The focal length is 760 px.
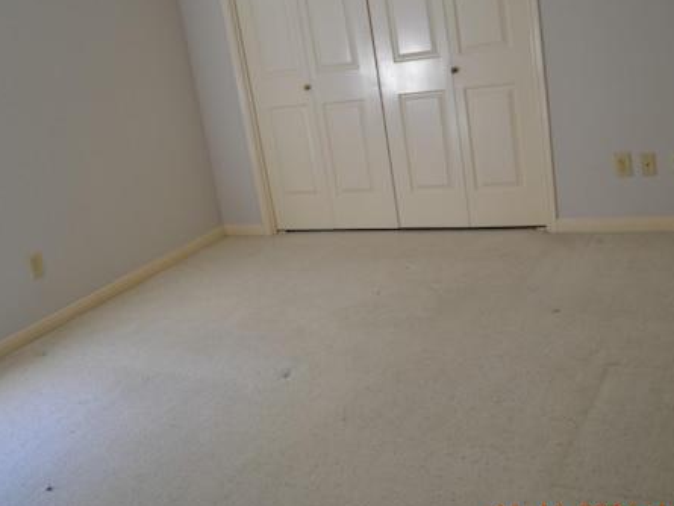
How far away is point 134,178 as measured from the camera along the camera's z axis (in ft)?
13.0

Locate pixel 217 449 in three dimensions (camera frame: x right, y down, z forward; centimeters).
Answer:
(-34, 56, 217)

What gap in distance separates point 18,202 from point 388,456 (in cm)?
213

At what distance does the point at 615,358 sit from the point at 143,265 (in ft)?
8.27

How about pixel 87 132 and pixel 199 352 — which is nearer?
pixel 199 352

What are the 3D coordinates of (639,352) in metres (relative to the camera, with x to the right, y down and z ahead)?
(0.94, 0.31, 2.38)

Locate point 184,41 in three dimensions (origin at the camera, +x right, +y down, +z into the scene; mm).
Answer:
(-888, -1227, 4410)

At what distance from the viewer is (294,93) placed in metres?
4.26

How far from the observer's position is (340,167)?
14.1ft

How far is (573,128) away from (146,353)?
2200mm

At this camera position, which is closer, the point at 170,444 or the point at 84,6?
the point at 170,444

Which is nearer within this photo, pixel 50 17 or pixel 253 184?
pixel 50 17

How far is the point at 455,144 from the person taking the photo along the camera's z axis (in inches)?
155

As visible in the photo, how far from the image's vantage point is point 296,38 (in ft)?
13.6

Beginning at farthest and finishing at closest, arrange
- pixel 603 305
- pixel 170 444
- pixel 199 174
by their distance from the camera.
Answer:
pixel 199 174, pixel 603 305, pixel 170 444

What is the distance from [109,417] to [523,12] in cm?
255

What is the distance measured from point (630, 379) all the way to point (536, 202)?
1736 mm

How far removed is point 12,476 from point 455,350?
1423 mm

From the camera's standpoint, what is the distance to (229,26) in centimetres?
427

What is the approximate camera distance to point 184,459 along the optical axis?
214 cm

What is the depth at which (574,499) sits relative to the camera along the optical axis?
172cm

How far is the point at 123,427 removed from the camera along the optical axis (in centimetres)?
239

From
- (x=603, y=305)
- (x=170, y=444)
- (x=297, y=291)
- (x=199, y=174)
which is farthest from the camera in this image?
(x=199, y=174)
